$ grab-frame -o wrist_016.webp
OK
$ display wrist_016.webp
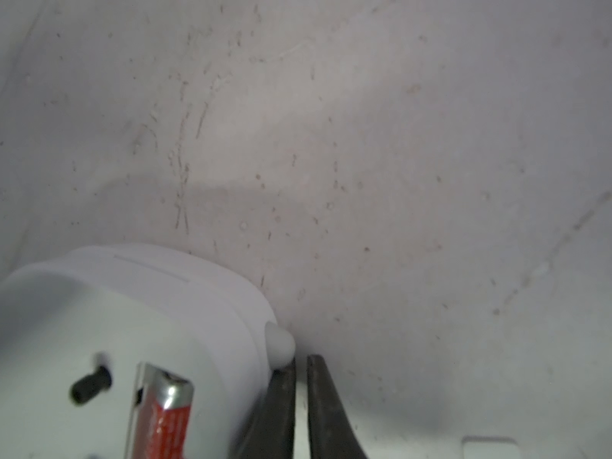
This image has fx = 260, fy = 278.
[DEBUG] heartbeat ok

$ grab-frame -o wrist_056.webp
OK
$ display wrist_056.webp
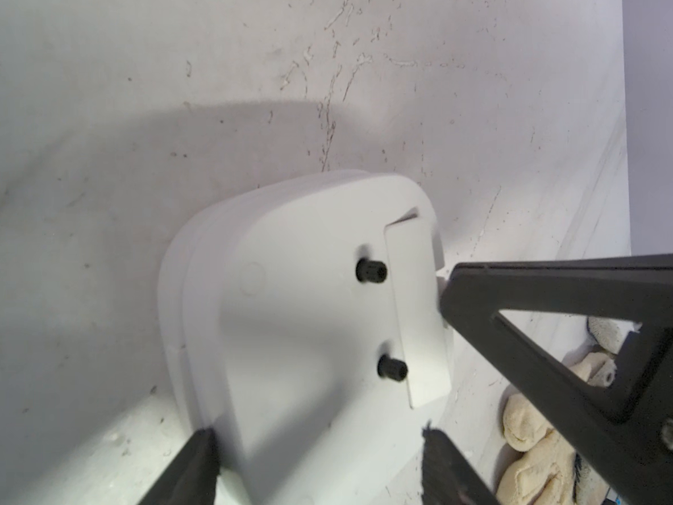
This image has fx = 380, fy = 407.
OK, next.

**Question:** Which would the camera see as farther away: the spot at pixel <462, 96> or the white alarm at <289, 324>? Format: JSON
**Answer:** {"answer": "spot at pixel <462, 96>"}

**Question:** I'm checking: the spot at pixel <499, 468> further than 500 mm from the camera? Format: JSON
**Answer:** {"answer": false}

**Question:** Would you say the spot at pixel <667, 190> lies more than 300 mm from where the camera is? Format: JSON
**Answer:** {"answer": true}

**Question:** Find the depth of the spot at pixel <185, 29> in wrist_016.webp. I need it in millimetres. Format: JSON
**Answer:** {"answer_mm": 99}

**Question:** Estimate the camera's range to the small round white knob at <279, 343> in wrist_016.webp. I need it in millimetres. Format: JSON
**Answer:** {"answer_mm": 89}

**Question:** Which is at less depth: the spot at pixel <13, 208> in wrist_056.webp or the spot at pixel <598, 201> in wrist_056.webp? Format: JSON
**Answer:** {"answer": "spot at pixel <13, 208> in wrist_056.webp"}

